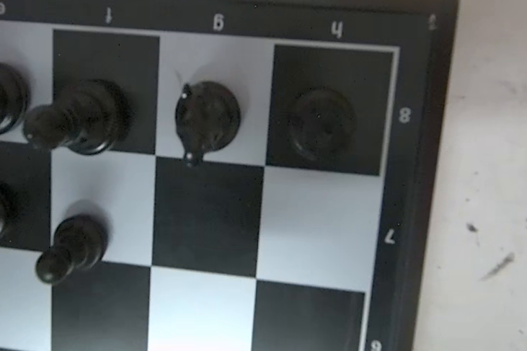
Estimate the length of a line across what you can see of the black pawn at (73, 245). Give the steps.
True size ≈ 2.1 cm
Opposite edges: (36, 262), (105, 231)
Size in pixels = sqrt((105 - 36)^2 + (262 - 231)^2) = 76 px
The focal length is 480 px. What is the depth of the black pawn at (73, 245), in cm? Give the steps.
Distance = focal length * true size / size in pixels = 480 * 2.1 / 76 = 13.3 cm
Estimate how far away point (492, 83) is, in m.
0.142
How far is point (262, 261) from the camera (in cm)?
14.2
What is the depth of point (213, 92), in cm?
13.0
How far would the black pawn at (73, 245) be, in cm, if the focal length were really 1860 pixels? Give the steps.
Distance = focal length * true size / size in pixels = 1860 * 2.1 / 76 = 51.4 cm
